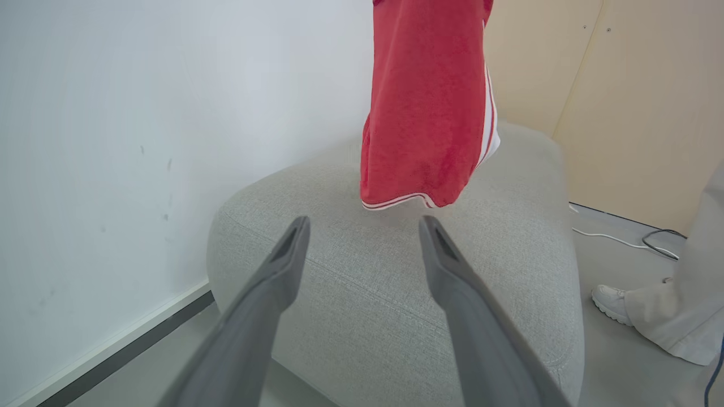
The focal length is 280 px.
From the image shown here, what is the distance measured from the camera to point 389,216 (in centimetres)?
40.1

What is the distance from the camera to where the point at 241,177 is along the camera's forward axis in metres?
0.602

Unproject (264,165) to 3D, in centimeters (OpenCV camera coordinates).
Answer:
(-23.5, -12.1, 64.8)

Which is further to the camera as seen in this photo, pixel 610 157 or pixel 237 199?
pixel 610 157

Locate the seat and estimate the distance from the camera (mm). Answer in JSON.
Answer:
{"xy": [396, 282], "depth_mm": 322}

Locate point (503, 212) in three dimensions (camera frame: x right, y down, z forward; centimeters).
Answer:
(21.8, -0.7, 43.0)

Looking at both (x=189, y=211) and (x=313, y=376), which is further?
(x=189, y=211)

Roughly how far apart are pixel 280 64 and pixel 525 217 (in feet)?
1.862

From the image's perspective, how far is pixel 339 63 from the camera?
2.423 feet

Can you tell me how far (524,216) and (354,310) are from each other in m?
0.300

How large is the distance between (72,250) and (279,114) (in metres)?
0.447

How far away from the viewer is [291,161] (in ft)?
2.364

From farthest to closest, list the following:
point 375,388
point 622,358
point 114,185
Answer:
point 622,358, point 114,185, point 375,388

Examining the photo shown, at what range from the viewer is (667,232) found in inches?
42.39

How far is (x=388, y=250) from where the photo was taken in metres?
0.352

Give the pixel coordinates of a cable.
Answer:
(622, 241)

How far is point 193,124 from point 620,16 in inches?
52.65

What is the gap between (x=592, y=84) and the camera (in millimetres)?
985

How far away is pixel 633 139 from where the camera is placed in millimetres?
990
